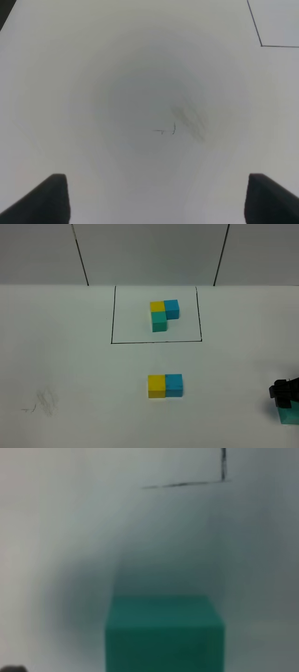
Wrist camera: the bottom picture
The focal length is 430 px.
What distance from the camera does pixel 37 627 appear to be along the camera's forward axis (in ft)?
0.579

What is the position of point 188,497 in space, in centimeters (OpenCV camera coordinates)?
(1.6, -2.5, 17.3)

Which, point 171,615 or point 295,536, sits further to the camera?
point 295,536

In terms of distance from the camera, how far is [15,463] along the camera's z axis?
17.0 centimetres

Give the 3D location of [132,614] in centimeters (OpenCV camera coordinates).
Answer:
(-0.6, 2.0, 15.3)

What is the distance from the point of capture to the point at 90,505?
172 millimetres

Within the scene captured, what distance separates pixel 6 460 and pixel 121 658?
0.294 feet

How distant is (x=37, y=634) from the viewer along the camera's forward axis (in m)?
0.177

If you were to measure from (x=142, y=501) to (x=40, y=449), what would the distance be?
0.044 meters

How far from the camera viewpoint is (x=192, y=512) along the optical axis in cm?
17.4

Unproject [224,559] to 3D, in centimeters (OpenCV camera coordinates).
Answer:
(3.1, 0.0, 17.6)

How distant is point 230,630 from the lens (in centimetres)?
17.9

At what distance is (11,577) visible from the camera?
0.174 meters

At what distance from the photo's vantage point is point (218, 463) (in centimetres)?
17.2

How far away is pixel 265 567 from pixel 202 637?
55mm

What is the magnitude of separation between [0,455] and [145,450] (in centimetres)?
5.5

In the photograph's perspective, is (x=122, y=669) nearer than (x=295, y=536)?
Yes

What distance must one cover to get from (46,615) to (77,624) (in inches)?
0.50

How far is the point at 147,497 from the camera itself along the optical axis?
173 millimetres

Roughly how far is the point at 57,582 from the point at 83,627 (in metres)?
0.021
